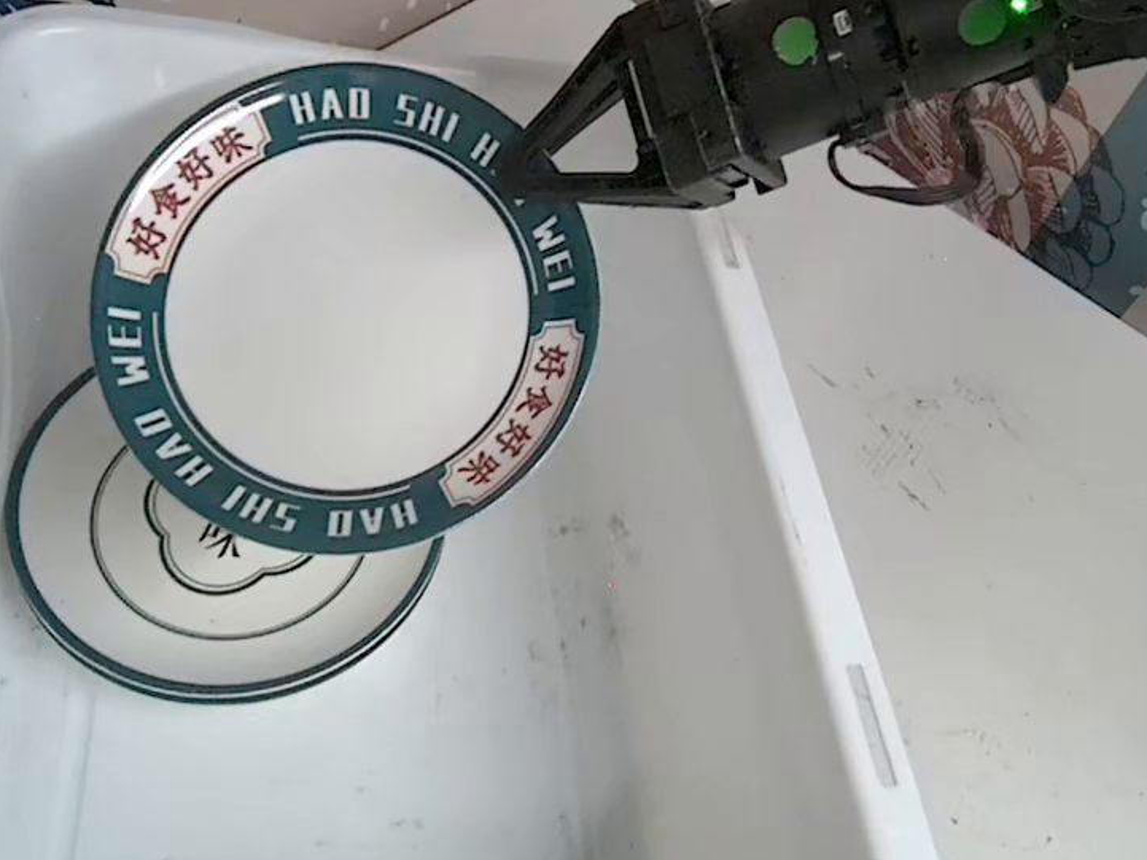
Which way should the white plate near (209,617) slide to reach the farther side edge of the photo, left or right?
Right
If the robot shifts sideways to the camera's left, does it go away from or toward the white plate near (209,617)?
Toward
